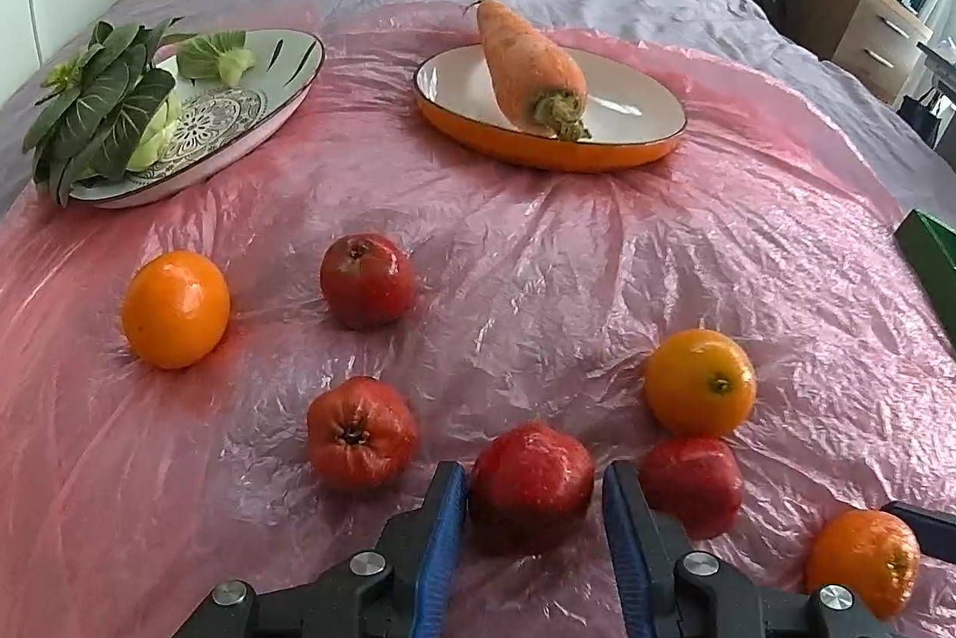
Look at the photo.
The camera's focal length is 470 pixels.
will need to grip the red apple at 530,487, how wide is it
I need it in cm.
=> Width-wise, the red apple at 530,487 comes in at 3.1 centimetres.
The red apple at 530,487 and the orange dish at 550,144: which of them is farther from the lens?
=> Of the red apple at 530,487 and the orange dish at 550,144, the one farther from the camera is the orange dish.
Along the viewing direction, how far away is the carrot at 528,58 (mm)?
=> The carrot at 528,58 sits 213 millimetres from the camera.
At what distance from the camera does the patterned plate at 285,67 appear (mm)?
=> From the viewpoint of this photo, the patterned plate at 285,67 is 248 millimetres away.
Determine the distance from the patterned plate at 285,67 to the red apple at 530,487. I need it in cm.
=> The distance from the patterned plate at 285,67 to the red apple at 530,487 is 31.7 centimetres.
